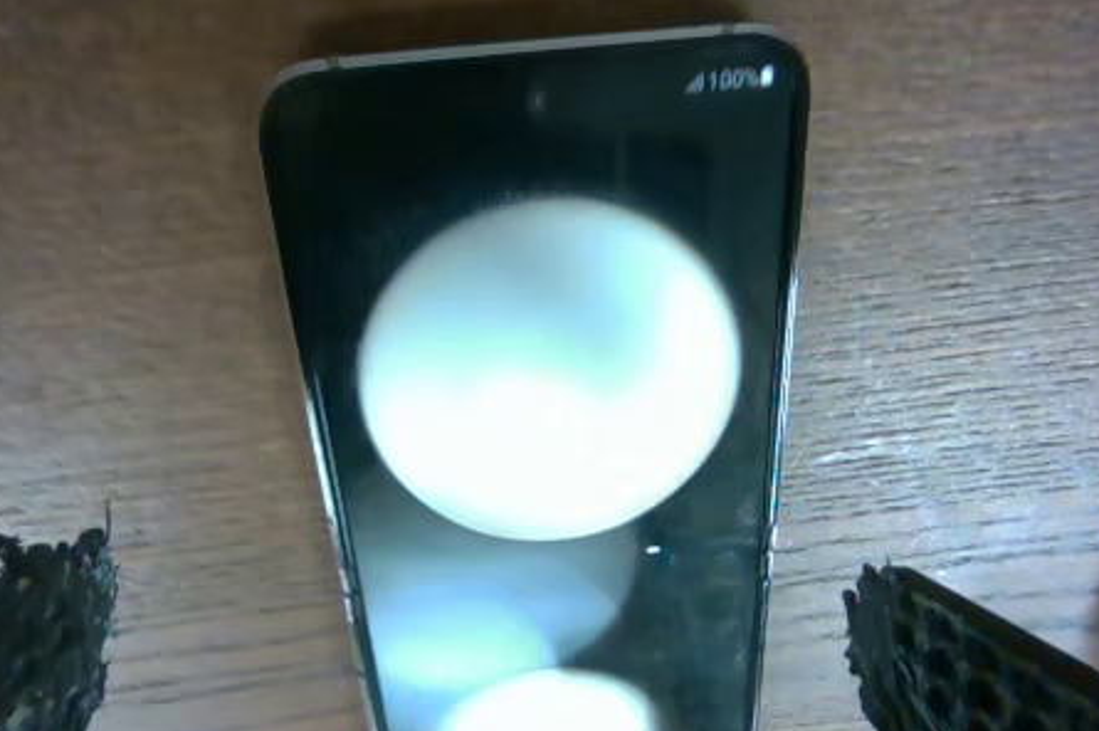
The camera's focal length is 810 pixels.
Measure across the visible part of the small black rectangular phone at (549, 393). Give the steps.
Real size ≈ 7.4 cm
Edge pixels: (307, 393), (784, 393)
Size in the image = 784 - 307 = 477 px
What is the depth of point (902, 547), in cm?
14.5
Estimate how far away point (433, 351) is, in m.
0.117
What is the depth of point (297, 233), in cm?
11.0
